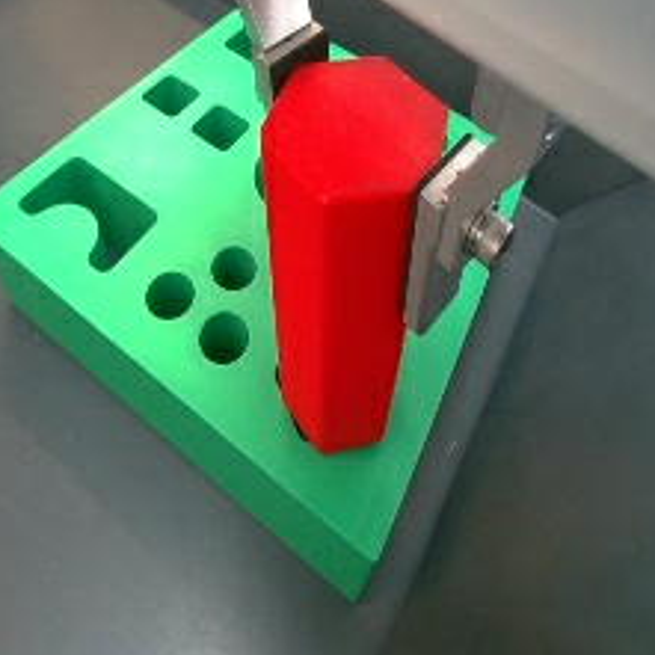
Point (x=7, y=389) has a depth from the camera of 0.24 meters.
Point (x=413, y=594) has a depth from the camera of 0.21 meters.
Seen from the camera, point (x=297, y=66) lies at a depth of 0.14 meters.
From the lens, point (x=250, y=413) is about 0.19 meters away.
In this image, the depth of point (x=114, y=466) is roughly 0.23 meters.
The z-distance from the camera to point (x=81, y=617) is 0.20 meters.
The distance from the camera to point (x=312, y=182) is 0.12 meters.
